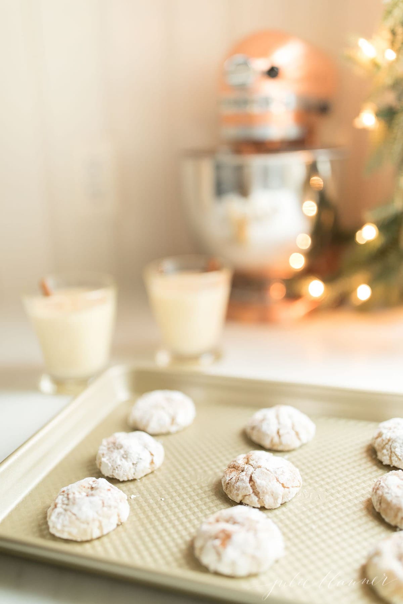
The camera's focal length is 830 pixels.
Measure the width of the crinkle cookie at [238, 542] from the image. Use inches.
approx. 2.4 inches

How wide is the glass of eggnog at [72, 328], so I know how far to open the claw (inches)?
approx. 3.0 inches

What's the physical length of the glass of eggnog at [72, 328] (inches)?
approx. 4.5 inches

